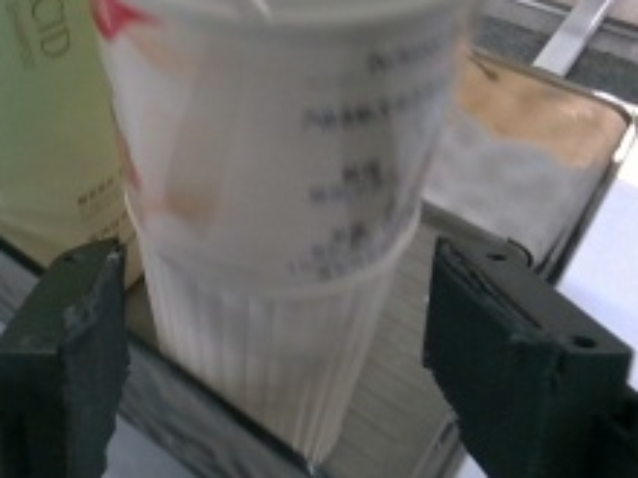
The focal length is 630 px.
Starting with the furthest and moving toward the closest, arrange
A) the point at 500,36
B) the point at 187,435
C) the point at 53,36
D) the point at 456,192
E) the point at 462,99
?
1. the point at 500,36
2. the point at 456,192
3. the point at 462,99
4. the point at 187,435
5. the point at 53,36

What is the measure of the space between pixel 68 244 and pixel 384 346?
11.8 cm

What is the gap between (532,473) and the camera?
80 millimetres

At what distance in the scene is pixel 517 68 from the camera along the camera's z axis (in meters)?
0.22

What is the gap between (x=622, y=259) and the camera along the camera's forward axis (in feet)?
0.89

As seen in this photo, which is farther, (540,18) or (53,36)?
(540,18)

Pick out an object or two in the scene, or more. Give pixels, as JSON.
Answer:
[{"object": "cream ribbed pump bottle", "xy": [291, 178]}]

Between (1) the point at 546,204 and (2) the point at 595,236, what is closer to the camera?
(1) the point at 546,204

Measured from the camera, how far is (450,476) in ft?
0.45

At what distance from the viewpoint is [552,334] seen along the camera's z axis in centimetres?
8.0

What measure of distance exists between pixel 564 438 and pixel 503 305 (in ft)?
0.06

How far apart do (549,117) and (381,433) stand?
0.395 ft

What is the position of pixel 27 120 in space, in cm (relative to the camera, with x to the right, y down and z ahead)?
(-7.3, -3.0, 15.0)

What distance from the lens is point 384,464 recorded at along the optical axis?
0.21 metres

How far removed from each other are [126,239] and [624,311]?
0.19 m

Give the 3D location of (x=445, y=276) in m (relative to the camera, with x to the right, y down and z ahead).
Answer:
(0.019, 0.006, 0.100)

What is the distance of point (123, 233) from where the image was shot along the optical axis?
0.681 ft

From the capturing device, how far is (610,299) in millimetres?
258
